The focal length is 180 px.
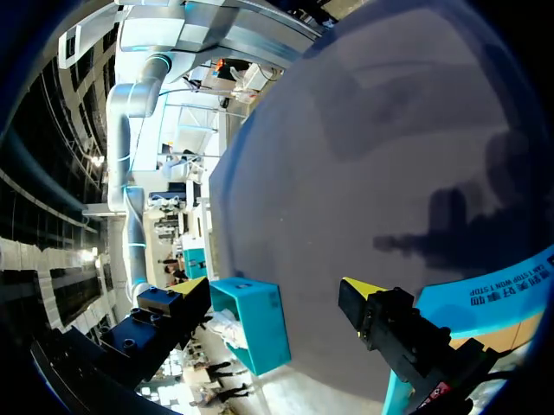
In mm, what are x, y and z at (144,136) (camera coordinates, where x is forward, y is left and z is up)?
(1568, 1503, 869)

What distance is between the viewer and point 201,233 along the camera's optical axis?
166.2cm

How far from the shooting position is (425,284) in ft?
0.654

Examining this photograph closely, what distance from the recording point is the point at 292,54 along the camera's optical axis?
616 mm

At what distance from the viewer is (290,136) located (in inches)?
18.44

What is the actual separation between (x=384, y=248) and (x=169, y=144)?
14.050 ft

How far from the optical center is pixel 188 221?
500.3cm

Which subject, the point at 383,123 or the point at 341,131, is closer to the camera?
the point at 383,123

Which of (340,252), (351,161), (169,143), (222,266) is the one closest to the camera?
(351,161)

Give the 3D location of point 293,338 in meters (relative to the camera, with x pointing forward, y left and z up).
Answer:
(0.468, -0.057, -0.393)

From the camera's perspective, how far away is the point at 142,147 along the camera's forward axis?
5.222 feet

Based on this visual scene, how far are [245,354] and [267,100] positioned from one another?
94.6 centimetres

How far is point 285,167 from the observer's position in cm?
49.3

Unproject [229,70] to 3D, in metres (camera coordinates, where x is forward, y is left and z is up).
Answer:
(1.951, 0.641, 1.993)

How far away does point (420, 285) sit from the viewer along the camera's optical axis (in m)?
0.207

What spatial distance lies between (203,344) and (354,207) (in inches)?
382.51

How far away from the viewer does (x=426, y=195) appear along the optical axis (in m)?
0.207

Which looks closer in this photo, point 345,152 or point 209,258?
point 345,152

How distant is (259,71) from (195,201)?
3181 millimetres

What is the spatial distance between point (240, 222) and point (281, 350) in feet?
1.702

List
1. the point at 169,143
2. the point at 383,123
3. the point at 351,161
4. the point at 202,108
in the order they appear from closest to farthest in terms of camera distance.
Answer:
the point at 383,123 → the point at 351,161 → the point at 202,108 → the point at 169,143

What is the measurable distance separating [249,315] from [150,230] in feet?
22.326

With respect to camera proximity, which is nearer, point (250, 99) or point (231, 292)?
point (231, 292)
